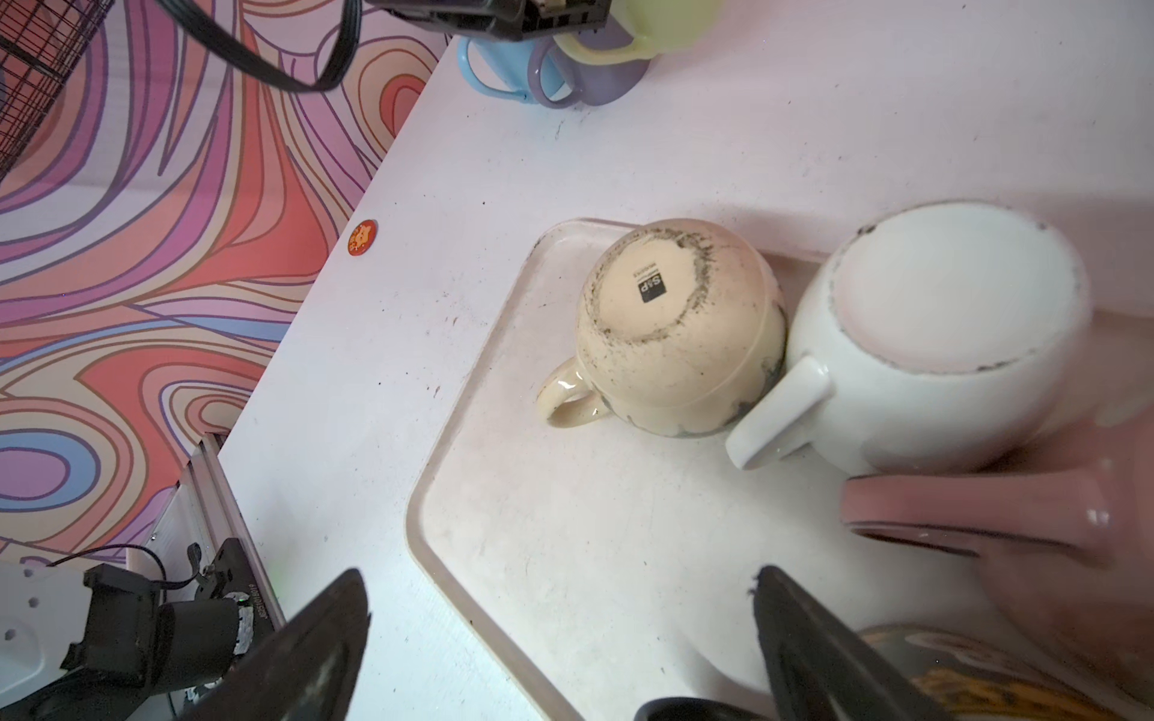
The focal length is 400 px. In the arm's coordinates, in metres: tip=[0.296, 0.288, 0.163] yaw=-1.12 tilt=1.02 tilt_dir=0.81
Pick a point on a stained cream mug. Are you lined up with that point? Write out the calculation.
Stained cream mug: pixel (675, 364)
Where the gripper would land if it went straight down: (691, 577)
Gap right in the image ≈ 0.024 m (measured parallel to the ground, though from here the point appears left of the landing spot)
Gap up in the image ≈ 0.073 m
Image right, in the arm's axes = (cos(yaw), sin(yaw)) = (cos(-1.12), sin(-1.12)) = (0.436, -0.900)
Image up, in the arm's axes = (-sin(yaw), cos(yaw)) = (0.900, 0.436)
Move = gap right * image right + gap up * image up = 0.024 * (0.436, -0.900) + 0.073 * (0.900, 0.436) = (0.076, 0.010) m
New position = tip + move = (0.296, 0.288) + (0.076, 0.010) = (0.372, 0.298) m
Distance to move = sqrt(0.076^2 + 0.010^2) = 0.077 m
Lined up (within 0.02 m)? 0.077 >= 0.02, so no
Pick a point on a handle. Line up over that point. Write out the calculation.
Handle: pixel (803, 389)
Where the gripper would land if it went straight down: (691, 577)
Gap right in the image ≈ 0.065 m
Gap up in the image ≈ 0.055 m
Image right, in the arm's axes = (cos(yaw), sin(yaw)) = (cos(-1.12), sin(-1.12)) = (0.436, -0.900)
Image up, in the arm's axes = (-sin(yaw), cos(yaw)) = (0.900, 0.436)
Move = gap right * image right + gap up * image up = 0.065 * (0.436, -0.900) + 0.055 * (0.900, 0.436) = (0.078, -0.035) m
New position = tip + move = (0.296, 0.288) + (0.078, -0.035) = (0.374, 0.253) m
Distance to move = sqrt(0.078^2 + (-0.035)^2) = 0.085 m
Already lined up (within 0.02 m)? 0.085 >= 0.02, so no
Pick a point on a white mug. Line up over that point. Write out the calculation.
White mug: pixel (939, 328)
Where the gripper would land if it went straight down: (691, 577)
Gap right in the image ≈ 0.098 m
Gap up in the image ≈ 0.057 m
Image right, in the arm's axes = (cos(yaw), sin(yaw)) = (cos(-1.12), sin(-1.12)) = (0.436, -0.900)
Image up, in the arm's axes = (-sin(yaw), cos(yaw)) = (0.900, 0.436)
Move = gap right * image right + gap up * image up = 0.098 * (0.436, -0.900) + 0.057 * (0.900, 0.436) = (0.094, -0.063) m
New position = tip + move = (0.296, 0.288) + (0.094, -0.063) = (0.390, 0.225) m
Distance to move = sqrt(0.094^2 + (-0.063)^2) = 0.113 m
Already lined up (within 0.02 m)? 0.113 >= 0.02, so no
